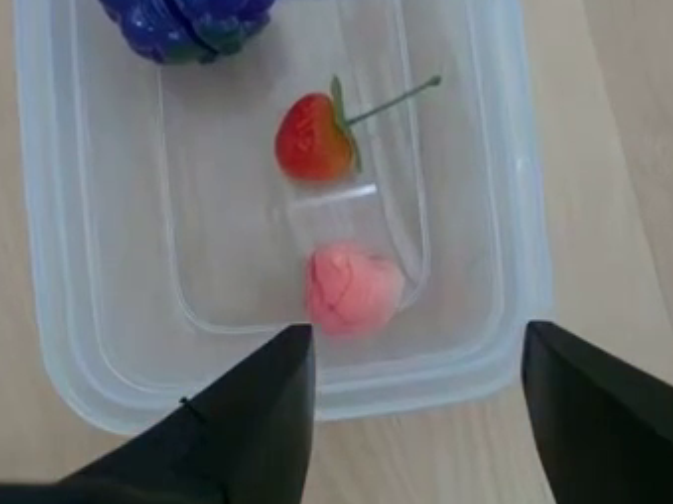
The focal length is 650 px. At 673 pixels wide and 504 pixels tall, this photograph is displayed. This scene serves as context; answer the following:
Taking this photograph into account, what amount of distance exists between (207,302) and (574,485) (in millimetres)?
138

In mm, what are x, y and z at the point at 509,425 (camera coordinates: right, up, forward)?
(54, -54, 201)

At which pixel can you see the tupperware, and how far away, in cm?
[96, 374], 19.9 cm

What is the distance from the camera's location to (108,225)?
0.666 feet

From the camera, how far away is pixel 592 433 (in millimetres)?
80

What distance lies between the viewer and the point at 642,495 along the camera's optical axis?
0.225ft

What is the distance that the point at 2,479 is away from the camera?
19.7 centimetres

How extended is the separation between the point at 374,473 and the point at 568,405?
0.124m

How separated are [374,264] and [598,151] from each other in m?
0.087

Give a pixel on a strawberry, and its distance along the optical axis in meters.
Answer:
[312, 137], 0.187 meters

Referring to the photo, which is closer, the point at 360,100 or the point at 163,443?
the point at 163,443

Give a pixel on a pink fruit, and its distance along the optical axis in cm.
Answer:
(354,288), 18.0 cm

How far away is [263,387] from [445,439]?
134 mm

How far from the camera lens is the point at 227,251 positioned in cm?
20.3

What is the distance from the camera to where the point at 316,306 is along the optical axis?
0.183m

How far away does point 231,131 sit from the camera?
0.206 metres

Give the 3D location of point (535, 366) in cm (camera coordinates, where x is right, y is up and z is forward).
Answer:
(3.0, -1.7, 9.8)

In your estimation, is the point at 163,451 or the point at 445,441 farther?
the point at 445,441

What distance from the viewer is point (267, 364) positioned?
88mm
